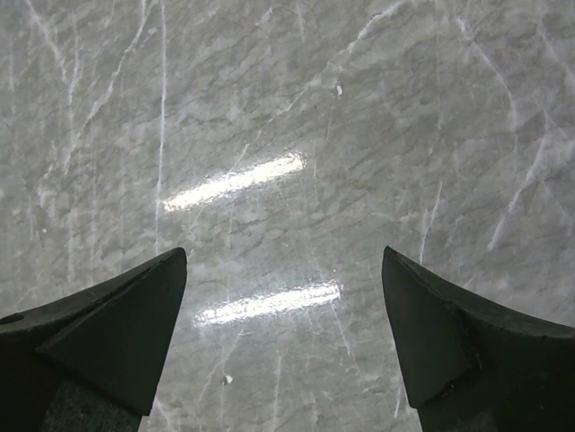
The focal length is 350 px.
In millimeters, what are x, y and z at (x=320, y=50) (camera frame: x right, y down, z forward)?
(19, -123, 265)

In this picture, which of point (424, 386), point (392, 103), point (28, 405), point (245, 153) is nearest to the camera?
point (28, 405)

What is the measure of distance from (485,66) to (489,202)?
0.092m

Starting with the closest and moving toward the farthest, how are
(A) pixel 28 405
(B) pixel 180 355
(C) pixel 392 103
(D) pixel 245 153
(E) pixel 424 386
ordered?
1. (A) pixel 28 405
2. (E) pixel 424 386
3. (C) pixel 392 103
4. (D) pixel 245 153
5. (B) pixel 180 355

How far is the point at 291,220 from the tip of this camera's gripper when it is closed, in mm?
136

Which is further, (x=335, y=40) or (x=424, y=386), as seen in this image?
(x=335, y=40)

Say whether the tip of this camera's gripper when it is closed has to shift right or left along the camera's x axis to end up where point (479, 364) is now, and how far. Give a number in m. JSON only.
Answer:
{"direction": "right", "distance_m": 0.042}

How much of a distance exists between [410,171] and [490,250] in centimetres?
7.8

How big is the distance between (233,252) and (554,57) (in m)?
0.268

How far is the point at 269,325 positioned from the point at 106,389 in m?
0.219

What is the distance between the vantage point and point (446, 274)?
0.836ft

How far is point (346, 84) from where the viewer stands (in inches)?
10.31

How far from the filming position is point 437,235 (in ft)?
0.832

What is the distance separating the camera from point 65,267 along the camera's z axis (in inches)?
14.22

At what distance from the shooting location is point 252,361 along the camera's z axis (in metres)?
0.308

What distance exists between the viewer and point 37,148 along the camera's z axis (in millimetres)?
356

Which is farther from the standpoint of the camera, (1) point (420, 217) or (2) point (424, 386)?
(1) point (420, 217)

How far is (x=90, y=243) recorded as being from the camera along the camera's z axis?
0.348 m

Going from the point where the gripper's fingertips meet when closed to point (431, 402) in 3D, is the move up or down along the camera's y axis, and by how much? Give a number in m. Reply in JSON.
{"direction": "down", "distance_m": 0.032}

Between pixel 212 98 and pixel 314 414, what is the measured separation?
0.914 ft

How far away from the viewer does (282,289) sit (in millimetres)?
293

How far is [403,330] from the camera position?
4.63 inches

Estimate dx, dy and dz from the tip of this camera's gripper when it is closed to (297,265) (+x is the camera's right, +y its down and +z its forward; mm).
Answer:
(8, 23, 138)

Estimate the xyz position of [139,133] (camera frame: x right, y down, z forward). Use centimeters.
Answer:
(-14.0, -7.3, 31.9)

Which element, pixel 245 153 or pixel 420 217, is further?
pixel 245 153

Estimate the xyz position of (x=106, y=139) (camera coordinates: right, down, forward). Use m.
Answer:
(-0.177, -0.071, 0.330)

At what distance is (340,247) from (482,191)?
0.108 metres
